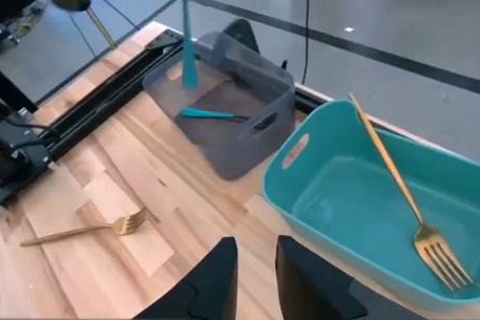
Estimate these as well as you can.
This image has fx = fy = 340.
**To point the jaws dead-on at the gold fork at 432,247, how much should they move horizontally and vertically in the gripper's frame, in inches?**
Right: 7.1 in; down: 4.1 in.

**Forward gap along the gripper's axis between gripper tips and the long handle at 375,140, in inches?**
9.7 in.

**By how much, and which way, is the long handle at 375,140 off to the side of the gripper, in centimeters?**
Right: 13.9 cm.

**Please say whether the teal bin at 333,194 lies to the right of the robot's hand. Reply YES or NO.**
YES.

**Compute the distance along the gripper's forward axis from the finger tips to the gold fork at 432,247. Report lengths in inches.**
7.2 in.

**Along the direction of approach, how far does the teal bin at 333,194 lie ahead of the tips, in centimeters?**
25.8 cm.

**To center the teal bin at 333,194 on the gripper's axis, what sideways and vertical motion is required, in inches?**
Right: 4.2 in; down: 3.2 in.

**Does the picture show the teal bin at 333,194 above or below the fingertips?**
Above.

